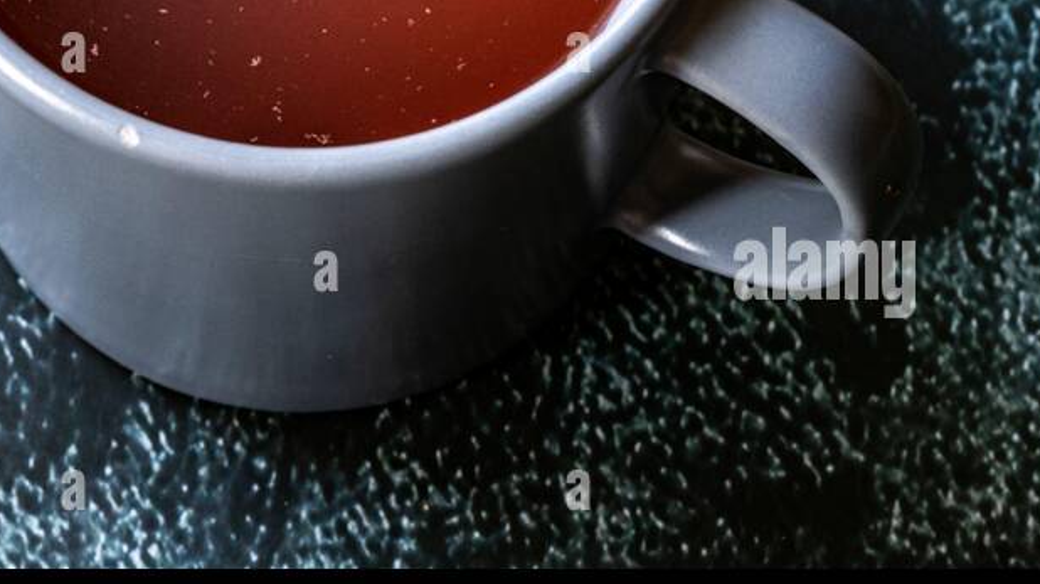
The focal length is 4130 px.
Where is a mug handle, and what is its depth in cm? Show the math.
Location: (788, 111)
Opposite edges: (719, 271), (817, 17)
Span in the image = √((817 - 719)² + (271 - 17)²) = 272 px
True span ≈ 2.7 cm
Distance from the camera = focal length · true span / span in the image = 4130 · 2.7 / 272 = 41.0 cm
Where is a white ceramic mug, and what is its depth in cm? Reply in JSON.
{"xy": [436, 192], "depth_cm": 40.8}
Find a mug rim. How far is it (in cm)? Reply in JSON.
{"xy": [263, 155], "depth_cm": 39.9}
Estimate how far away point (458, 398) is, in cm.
48.0
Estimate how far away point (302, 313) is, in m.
0.435
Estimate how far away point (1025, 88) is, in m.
0.492
